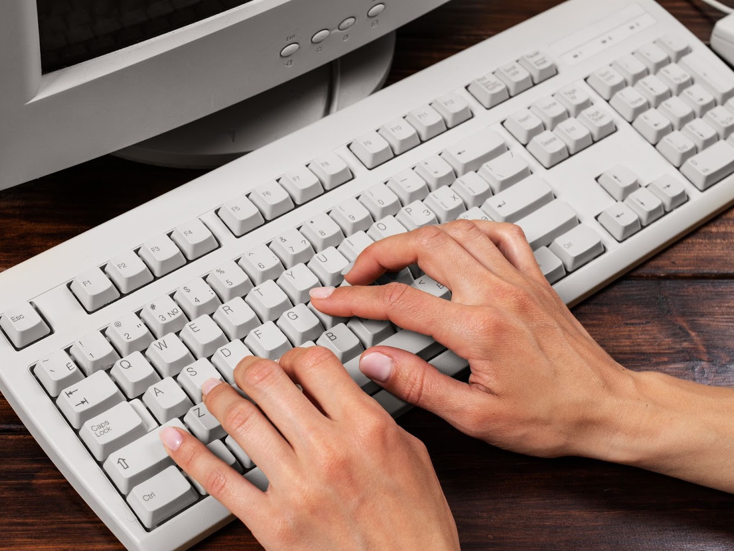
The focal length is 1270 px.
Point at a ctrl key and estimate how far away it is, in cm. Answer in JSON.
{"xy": [161, 497], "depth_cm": 55.2}
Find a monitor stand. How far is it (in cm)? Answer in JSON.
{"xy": [270, 112], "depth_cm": 71.6}
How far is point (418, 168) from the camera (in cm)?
66.6
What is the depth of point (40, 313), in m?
0.597
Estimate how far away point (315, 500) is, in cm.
53.9
